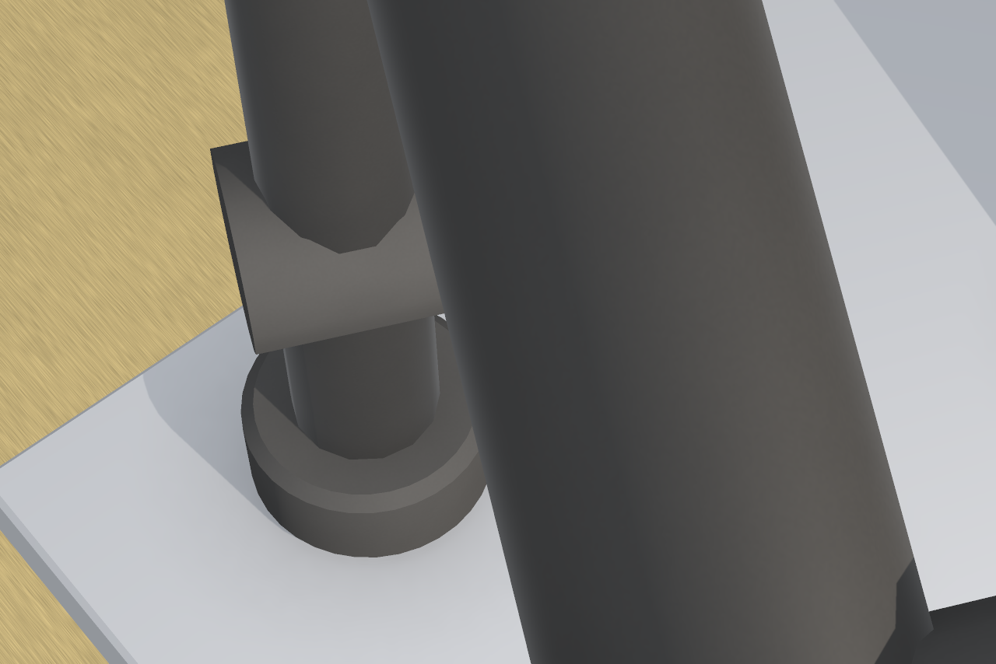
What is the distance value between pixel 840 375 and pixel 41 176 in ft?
5.721

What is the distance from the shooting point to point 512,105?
0.278 m

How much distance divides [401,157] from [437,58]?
374 mm

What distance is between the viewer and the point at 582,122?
0.275 m

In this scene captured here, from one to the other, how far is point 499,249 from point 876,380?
55.0cm

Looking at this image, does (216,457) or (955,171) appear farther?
(955,171)

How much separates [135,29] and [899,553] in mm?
1823

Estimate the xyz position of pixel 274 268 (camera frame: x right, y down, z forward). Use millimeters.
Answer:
(-57, -16, 673)

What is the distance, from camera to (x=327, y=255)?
0.675 m

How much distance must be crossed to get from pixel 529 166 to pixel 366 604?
51.2 centimetres

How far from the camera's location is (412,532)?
773 mm

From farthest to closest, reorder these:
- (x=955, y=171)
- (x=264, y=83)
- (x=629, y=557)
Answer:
1. (x=955, y=171)
2. (x=264, y=83)
3. (x=629, y=557)

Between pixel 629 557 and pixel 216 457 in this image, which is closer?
pixel 629 557

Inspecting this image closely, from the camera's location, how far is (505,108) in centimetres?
27.8

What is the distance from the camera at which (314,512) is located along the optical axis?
76.4cm

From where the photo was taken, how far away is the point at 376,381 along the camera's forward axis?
0.728m

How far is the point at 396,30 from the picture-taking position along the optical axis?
0.290m

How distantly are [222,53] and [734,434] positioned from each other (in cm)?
179.9

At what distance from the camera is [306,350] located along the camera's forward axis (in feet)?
2.364

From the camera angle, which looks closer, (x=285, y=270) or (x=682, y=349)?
(x=682, y=349)

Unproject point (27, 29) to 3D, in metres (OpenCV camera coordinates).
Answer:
(-0.369, -0.237, 2.055)

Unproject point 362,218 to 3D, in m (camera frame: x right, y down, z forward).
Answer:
(-0.034, -0.029, 0.665)

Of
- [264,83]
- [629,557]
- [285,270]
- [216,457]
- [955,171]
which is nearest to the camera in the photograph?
[629,557]
